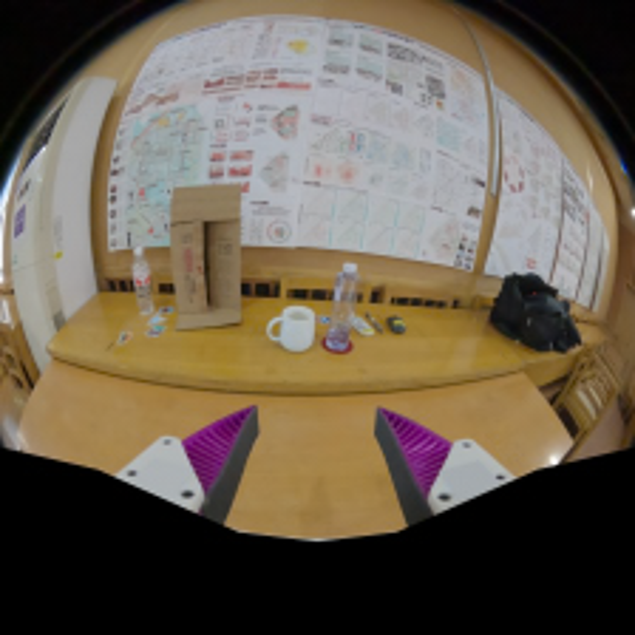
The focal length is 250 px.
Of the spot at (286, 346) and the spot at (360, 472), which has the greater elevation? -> spot at (286, 346)
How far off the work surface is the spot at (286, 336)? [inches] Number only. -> 3.7
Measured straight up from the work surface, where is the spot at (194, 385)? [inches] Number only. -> 0.6
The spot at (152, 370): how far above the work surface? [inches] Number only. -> 1.8
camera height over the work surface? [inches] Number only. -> 17.5
